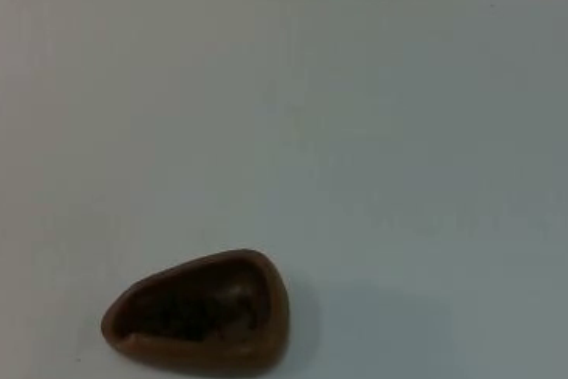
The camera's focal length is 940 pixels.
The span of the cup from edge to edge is 3.7 inches.
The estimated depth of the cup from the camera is 19.8 inches.
